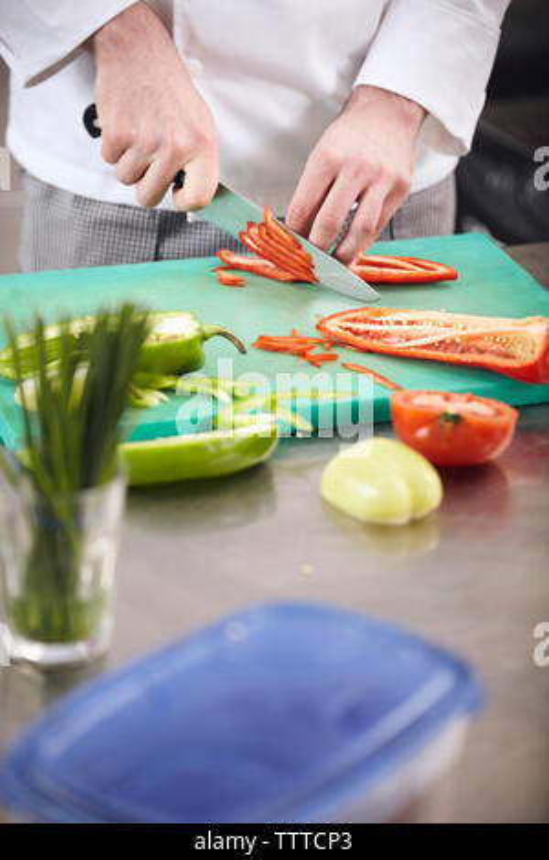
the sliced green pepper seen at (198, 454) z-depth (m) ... 1.138
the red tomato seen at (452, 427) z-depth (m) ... 1.153
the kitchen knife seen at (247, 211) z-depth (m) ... 1.395
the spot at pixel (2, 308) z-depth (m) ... 1.356
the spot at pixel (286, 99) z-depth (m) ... 1.527
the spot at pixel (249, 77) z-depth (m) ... 1.514
